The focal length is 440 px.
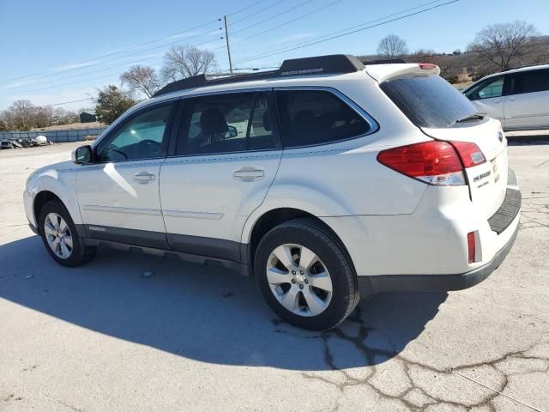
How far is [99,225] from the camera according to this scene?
4398 millimetres

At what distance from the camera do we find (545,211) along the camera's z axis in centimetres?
527

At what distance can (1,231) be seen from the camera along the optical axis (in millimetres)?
6934

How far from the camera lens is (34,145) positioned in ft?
156

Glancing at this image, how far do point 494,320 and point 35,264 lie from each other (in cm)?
479

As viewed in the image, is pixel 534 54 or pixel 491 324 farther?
pixel 534 54

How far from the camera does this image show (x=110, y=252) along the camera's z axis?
5.31 meters

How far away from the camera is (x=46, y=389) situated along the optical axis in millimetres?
2752

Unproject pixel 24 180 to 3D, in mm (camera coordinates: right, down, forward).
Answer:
(-7530, -762, 13219)

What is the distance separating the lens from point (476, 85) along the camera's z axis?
11.9 m

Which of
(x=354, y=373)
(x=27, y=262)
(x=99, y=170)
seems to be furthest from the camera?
(x=27, y=262)

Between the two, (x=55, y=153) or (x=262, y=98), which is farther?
(x=55, y=153)

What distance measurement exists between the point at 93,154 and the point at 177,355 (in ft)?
7.78

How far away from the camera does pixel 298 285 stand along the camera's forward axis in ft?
10.2

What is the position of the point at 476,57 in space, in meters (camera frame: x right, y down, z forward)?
(27.31, -20.12, 59.34)

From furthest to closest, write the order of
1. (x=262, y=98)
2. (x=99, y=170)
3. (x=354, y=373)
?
1. (x=99, y=170)
2. (x=262, y=98)
3. (x=354, y=373)

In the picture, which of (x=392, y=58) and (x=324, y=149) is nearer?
(x=324, y=149)

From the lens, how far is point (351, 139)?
9.20 feet

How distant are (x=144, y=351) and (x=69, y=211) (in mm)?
2207

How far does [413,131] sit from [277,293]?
4.83 feet

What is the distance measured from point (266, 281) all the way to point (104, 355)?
1241 millimetres

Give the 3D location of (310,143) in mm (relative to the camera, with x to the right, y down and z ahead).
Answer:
(247, -421, 2969)

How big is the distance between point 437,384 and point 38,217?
459 cm
